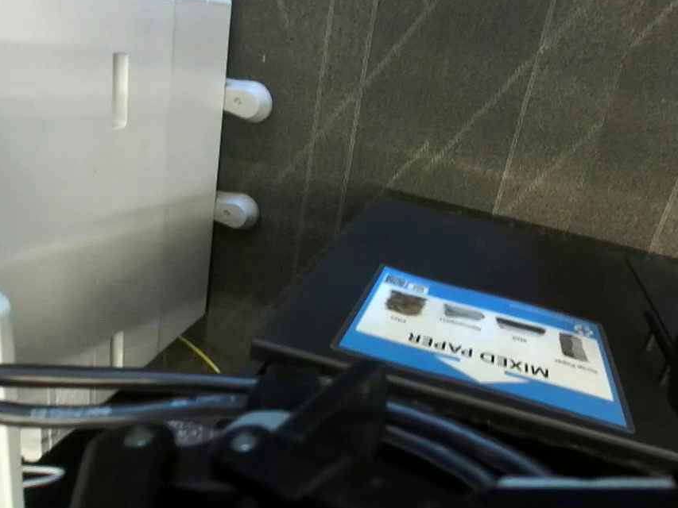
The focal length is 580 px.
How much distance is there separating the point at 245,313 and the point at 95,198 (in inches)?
22.13

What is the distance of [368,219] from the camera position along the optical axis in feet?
3.043

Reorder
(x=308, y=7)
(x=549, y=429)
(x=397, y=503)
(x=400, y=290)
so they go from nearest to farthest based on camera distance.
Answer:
(x=397, y=503) < (x=549, y=429) < (x=400, y=290) < (x=308, y=7)

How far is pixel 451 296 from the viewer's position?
0.702 m

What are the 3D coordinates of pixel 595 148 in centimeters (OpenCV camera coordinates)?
(46.8, -19.3, 102.4)

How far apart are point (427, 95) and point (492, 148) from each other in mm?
157

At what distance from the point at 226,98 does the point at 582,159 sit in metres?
0.677

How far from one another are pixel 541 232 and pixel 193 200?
2.175 feet

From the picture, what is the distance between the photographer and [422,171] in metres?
1.133

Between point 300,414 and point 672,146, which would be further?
point 672,146

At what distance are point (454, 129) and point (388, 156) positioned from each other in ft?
0.457

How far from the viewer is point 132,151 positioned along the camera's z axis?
0.908 m

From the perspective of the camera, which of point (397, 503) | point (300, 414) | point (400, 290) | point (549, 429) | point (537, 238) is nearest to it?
point (397, 503)

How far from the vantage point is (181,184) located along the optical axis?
1.072m

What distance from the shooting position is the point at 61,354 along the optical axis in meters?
0.853

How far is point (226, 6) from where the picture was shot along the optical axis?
1.090 m

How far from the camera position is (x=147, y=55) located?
890mm

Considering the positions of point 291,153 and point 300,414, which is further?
point 291,153

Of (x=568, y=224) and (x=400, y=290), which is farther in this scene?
(x=568, y=224)

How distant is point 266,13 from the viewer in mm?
1131

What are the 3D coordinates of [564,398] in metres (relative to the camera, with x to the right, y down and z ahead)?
(0.213, 0.137, 0.527)

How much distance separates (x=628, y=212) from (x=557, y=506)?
42.91 inches

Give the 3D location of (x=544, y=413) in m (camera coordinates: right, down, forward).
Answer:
(0.185, 0.144, 0.504)
